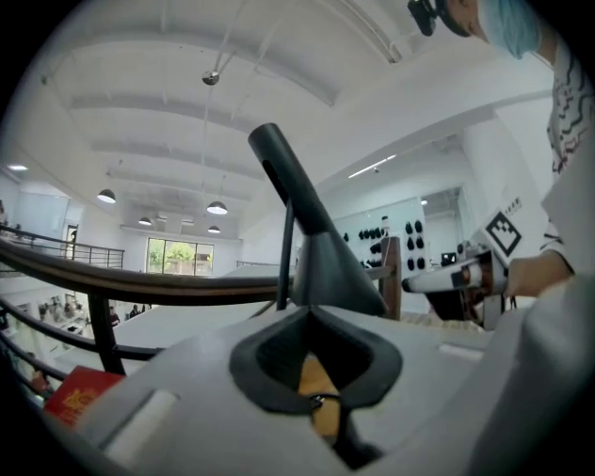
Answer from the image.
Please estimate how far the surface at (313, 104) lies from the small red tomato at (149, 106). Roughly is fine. Not in this picture
Please give distance of the surface at (355, 208) from the lamp at (329, 266). Roughly is fine. 15ft
Identify the one closer to the camera: the surface at (393, 193) or the surface at (331, 208). The surface at (393, 193)
distance from camera to the surface at (234, 140)? Roughly is fine. 10ft
